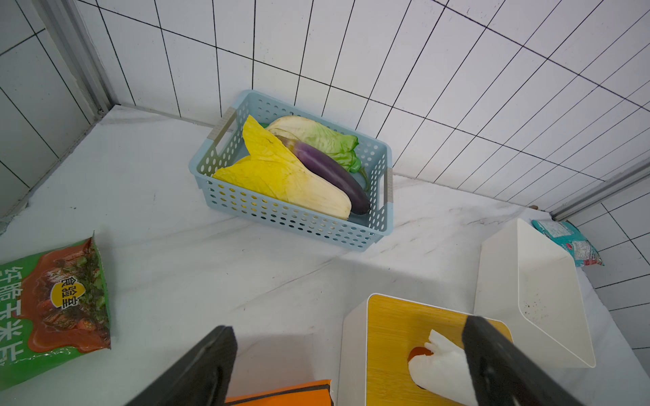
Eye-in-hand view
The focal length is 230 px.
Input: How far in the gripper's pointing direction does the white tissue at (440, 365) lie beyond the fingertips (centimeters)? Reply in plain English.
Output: About 9.2 cm, forward only.
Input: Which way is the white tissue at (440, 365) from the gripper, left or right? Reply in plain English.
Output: For the white tissue at (440, 365), it's right.
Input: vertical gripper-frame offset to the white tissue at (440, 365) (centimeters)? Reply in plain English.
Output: Just 18.4 cm down.
